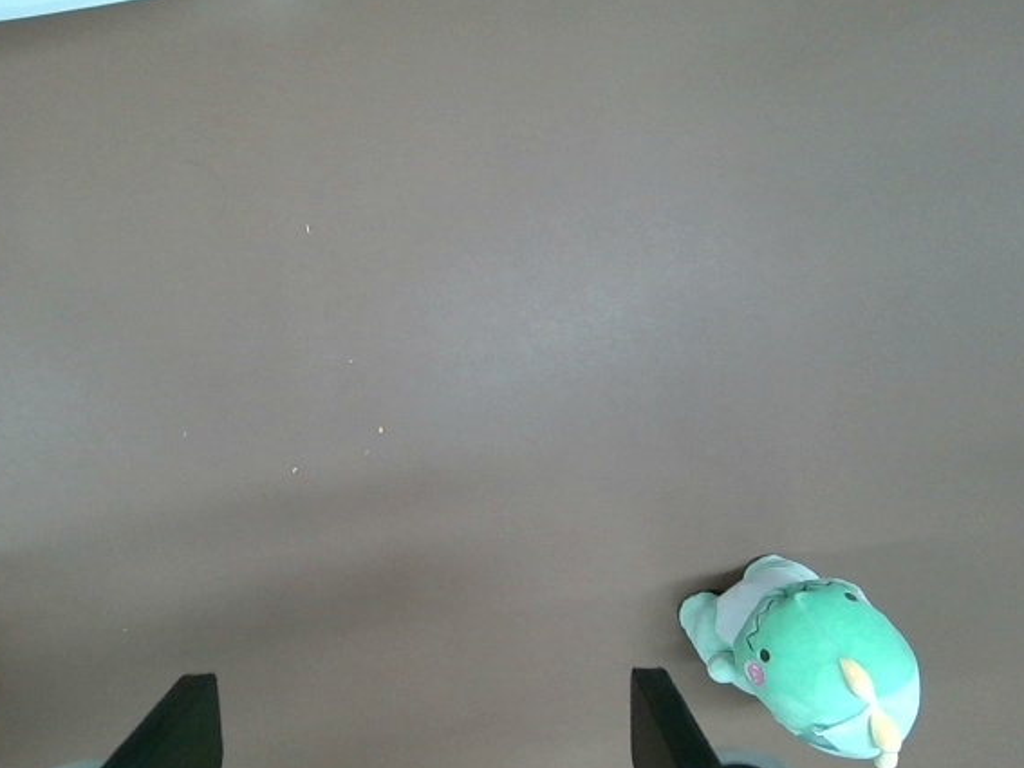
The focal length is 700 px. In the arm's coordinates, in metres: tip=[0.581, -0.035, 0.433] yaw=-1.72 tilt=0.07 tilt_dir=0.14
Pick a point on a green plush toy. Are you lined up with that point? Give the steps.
Green plush toy: pixel (811, 667)
Where the gripper would land: (465, 476)
Gap right in the image ≈ 0.215 m
Gap up in the image ≈ -0.099 m
Image right, in the arm's axes = (cos(yaw), sin(yaw)) = (cos(-1.72), sin(-1.72)) = (-0.149, -0.989)
Image up, in the arm's axes = (-sin(yaw), cos(yaw)) = (0.989, -0.149)
Move = gap right × image right + gap up × image up = 0.215 × (-0.149, -0.989) + (-0.099) × (0.989, -0.149) = (-0.130, -0.198) m
Target = tip + move = (0.581, -0.035) + (-0.130, -0.198) = (0.451, -0.233) m
Distance to move = √((-0.130)² + (-0.198)²) = 0.237 m
Lined up (within 0.02 m)? 0.237 ≥ 0.02, so no
